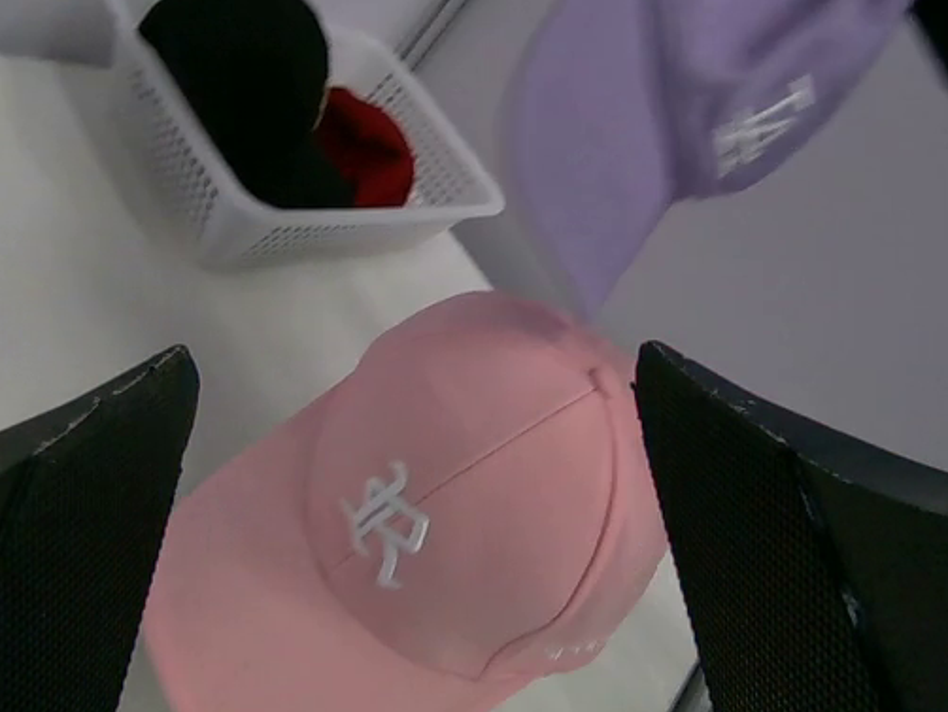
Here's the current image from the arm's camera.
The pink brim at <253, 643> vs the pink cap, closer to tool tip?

The pink cap.

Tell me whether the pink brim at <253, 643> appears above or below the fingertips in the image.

Below.

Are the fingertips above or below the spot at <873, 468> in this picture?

Above.

